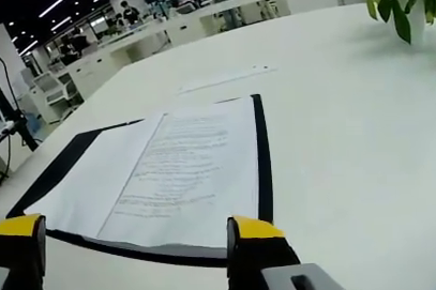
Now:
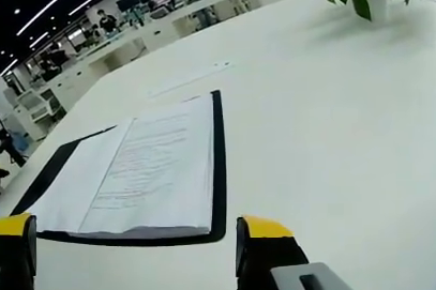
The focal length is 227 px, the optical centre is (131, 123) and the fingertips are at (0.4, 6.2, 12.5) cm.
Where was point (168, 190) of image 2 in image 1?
[208, 203]
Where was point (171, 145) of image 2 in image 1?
[210, 149]
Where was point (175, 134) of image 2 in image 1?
[213, 137]
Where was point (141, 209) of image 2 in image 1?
[176, 221]
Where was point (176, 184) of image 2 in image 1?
[217, 197]
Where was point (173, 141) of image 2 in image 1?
[211, 146]
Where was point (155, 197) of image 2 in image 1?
[193, 209]
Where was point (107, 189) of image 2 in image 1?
[133, 192]
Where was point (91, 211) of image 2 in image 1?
[113, 215]
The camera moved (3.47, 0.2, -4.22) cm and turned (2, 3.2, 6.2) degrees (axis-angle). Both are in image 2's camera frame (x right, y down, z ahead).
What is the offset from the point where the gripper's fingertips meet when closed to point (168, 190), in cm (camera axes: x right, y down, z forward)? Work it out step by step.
Same point in image 1: (208, 203)
Lens distortion: too large to triangulate
Depth: about 26.8 cm
Right of the camera: about 4.5 cm
Down from the camera: about 8.4 cm
Offset = (right, down, depth) - fingertips = (4.5, 8.4, 26.8) - (0.4, 6.2, 12.5) = (4.1, 2.2, 14.3) cm
Would closing now pinch that exact spot? no
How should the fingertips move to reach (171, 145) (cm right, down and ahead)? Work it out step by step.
Same point in image 1: (210, 149)
Lens distortion: too large to triangulate
Depth: about 35.4 cm
Right of the camera: about 6.4 cm
Down from the camera: about 3.5 cm
Offset = (right, down, depth) - fingertips = (6.4, 3.5, 35.4) - (0.4, 6.2, 12.5) = (6.0, -2.7, 22.9) cm
Would closing now pinch that exact spot? no
